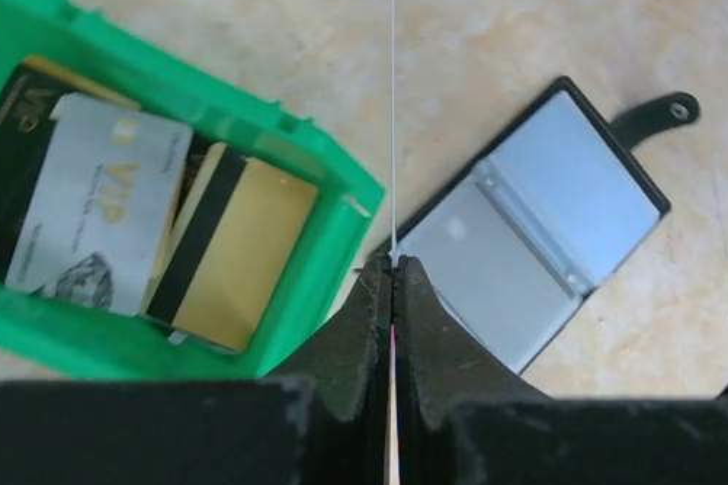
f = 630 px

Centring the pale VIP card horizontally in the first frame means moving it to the right.
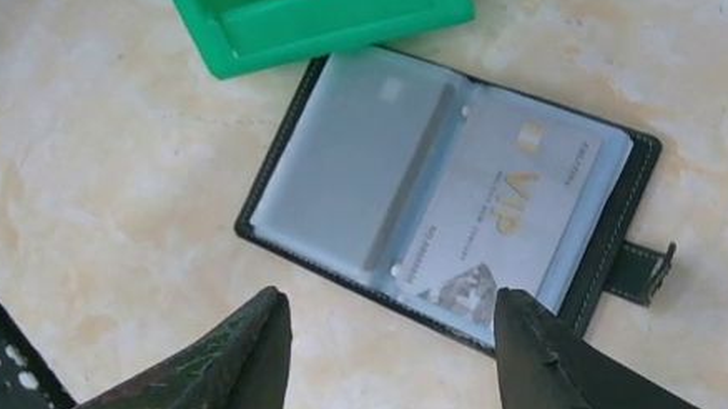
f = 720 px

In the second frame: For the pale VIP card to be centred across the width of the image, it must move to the left.
